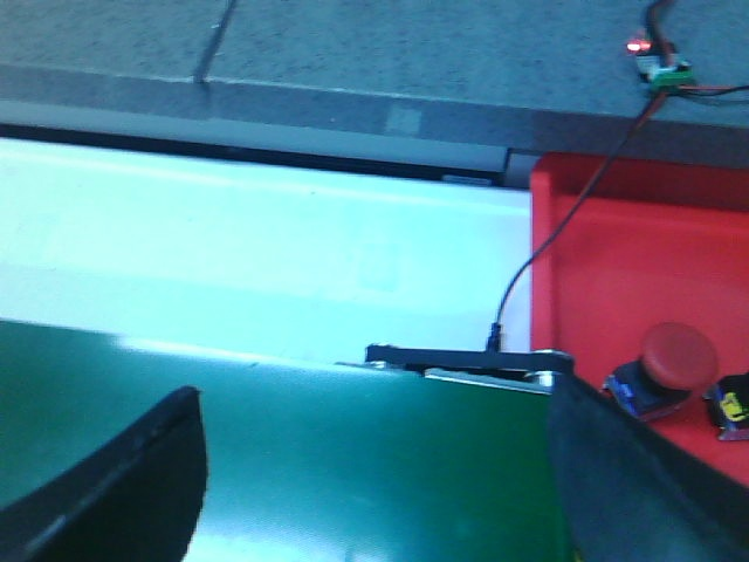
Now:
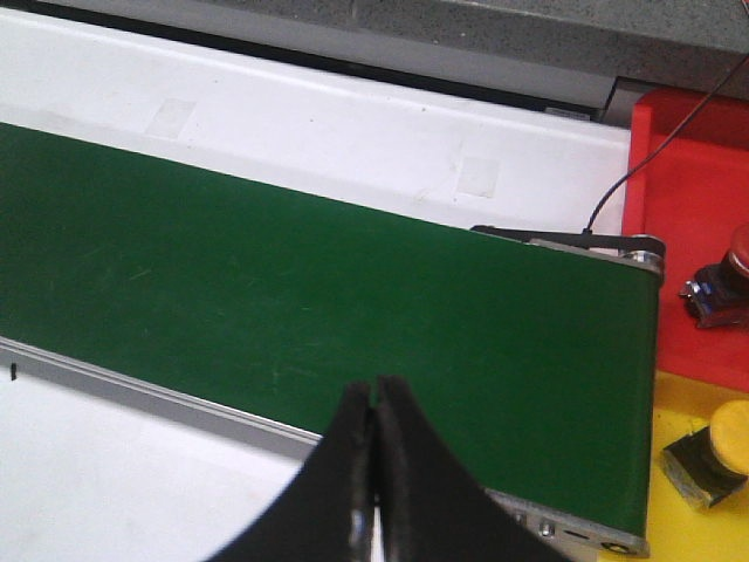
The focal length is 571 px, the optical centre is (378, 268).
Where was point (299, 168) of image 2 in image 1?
[178, 282]
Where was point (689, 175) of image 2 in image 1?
[599, 238]
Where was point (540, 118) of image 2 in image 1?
[438, 190]
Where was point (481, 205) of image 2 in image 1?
[383, 300]
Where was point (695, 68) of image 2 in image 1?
[587, 133]
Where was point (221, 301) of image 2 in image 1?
hidden
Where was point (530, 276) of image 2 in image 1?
[428, 421]
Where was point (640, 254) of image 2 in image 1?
[546, 375]
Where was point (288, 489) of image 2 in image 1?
on the gripper
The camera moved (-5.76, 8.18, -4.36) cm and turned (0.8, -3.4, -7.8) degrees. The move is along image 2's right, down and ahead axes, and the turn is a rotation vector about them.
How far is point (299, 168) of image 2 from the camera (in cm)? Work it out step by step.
Match in image 1: (178, 282)
Lens distortion: small
Without the rotation = (178, 282) rotated by (-0.8, 3.4, 7.8) degrees = (215, 265)
Parallax in y = 265 - 168 = 97 px
Pixels from centre = 265 - 268 = -3 px
Depth = (focal length * move down - pixels from centre * move ahead) / parallax = (571 * 8.18 - (-3) * (-4.36)) / 97 = (4670.78 - 13.08) / 97 = 4657.7 / 97 = 48.0 cm
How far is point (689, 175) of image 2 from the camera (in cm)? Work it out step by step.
Match in image 1: (599, 238)
Lens distortion: small
Without the rotation = (599, 238) rotated by (-0.8, 3.4, 7.8) degrees = (640, 279)
Parallax in y = 279 - 175 = 104 px
Pixels from centre = 279 - 268 = 11 px
Depth = (focal length * move down - pixels from centre * move ahead) / parallax = (571 * 8.18 - 11 * (-4.36)) / 104 = (4670.78 - (-47.96)) / 104 = 4718.74 / 104 = 45.4 cm
